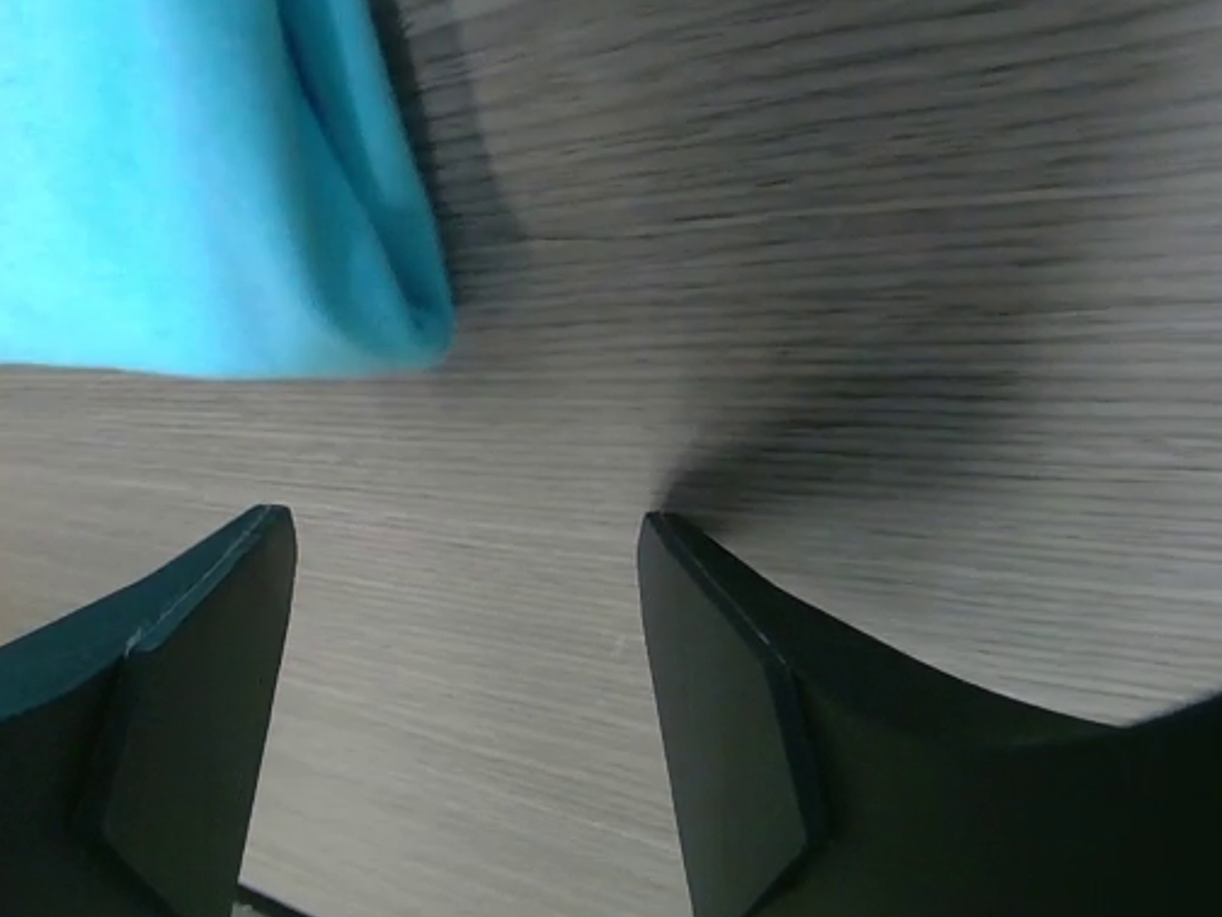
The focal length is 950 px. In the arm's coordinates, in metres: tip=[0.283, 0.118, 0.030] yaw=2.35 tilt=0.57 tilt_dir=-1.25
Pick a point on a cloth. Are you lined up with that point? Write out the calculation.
Cloth: pixel (47, 103)
Going straight down, the gripper lands at: (516, 462)
Gap right in the picture ≈ -0.067 m
Gap up in the picture ≈ 0.058 m
Picture right, in the arm's axes = (cos(yaw), sin(yaw)) = (cos(2.35), sin(2.35)) = (-0.703, 0.711)
Picture up, in the arm's axes = (-sin(yaw), cos(yaw)) = (-0.711, -0.703)
Move = gap right · picture right + gap up · picture up = -0.067 · (-0.703, 0.711) + 0.058 · (-0.711, -0.703) = (0.006, -0.088) m
Goal = tip + move = (0.283, 0.118) + (0.006, -0.088) = (0.289, 0.030) m
Length of the move = √(0.006² + (-0.088)²) = 0.088 m
Lined up (within 0.02 m)? 0.088 ≥ 0.02, so no
